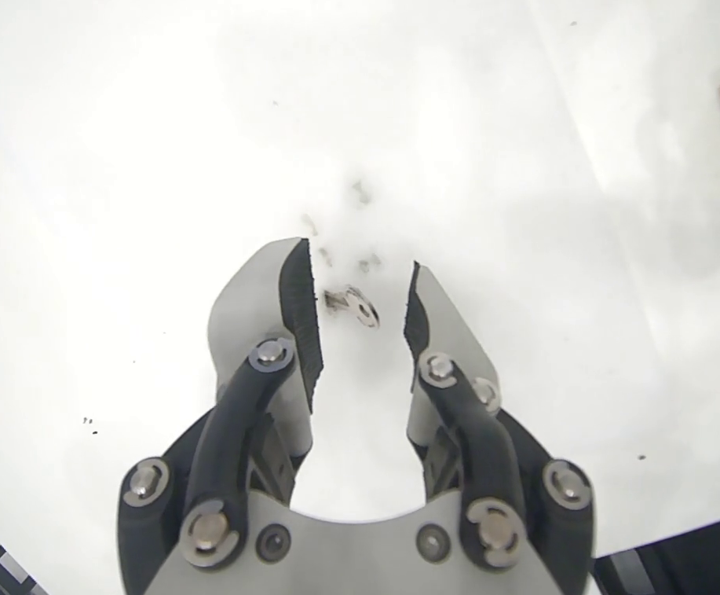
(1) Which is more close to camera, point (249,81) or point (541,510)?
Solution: point (541,510)
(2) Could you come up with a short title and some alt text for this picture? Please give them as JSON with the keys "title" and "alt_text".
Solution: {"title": "Reaching for a Little Metal Piece", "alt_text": "An open robot gripper over a bright white surface, with a small metallic object that has a rounded, ring-like end lying between its jaws."}
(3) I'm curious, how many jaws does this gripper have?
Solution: The gripper has two jaws.
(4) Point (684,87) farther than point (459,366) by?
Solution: 33 mm
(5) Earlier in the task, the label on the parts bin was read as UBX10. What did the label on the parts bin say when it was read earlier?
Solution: The parts bin label said UBX10.
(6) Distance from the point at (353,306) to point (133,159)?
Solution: 116 mm
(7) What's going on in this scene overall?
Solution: A grey and black gripper is held open above a bright white surface. A small metallic item with a ring-like end sits between the jaws, with some faint smudges just beyond it and a few dark specks scattered around.
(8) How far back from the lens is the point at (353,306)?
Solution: 170 mm
